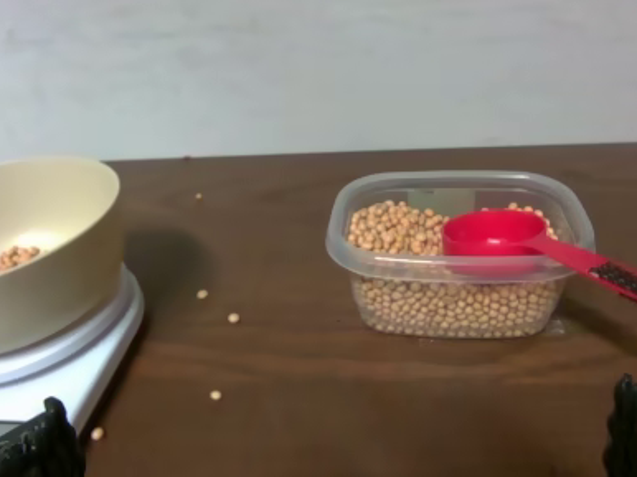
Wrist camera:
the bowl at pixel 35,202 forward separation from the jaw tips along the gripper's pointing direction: 12.0 inches.
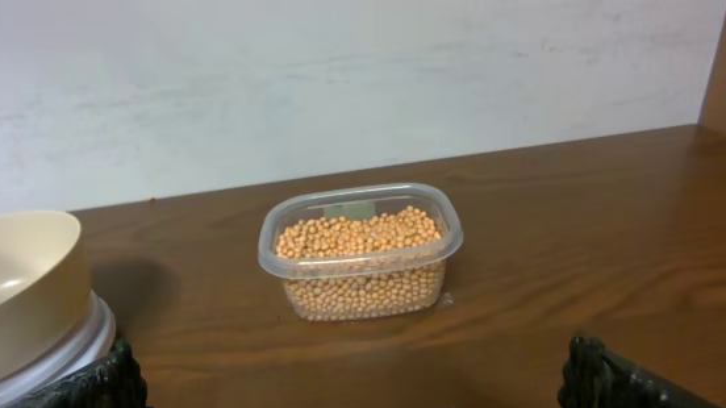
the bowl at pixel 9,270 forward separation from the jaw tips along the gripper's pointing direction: 9.9 inches.
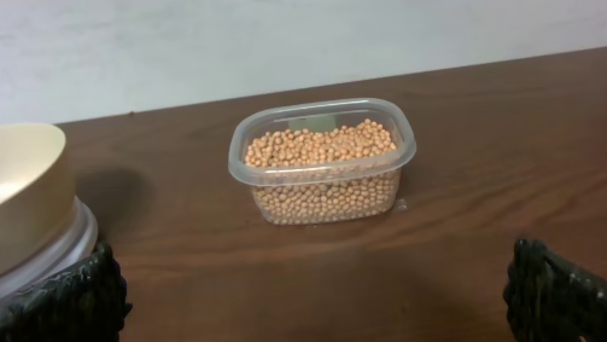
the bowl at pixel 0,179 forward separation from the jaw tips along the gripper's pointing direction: 9.9 inches.
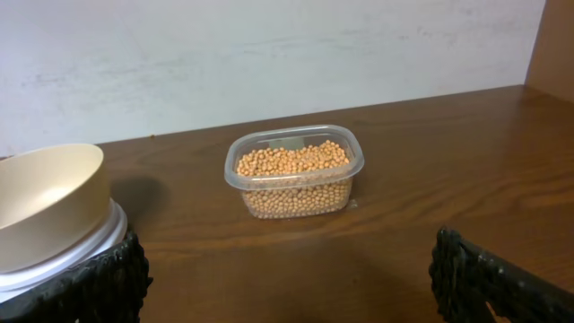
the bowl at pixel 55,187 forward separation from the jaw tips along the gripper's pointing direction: 9.9 inches.
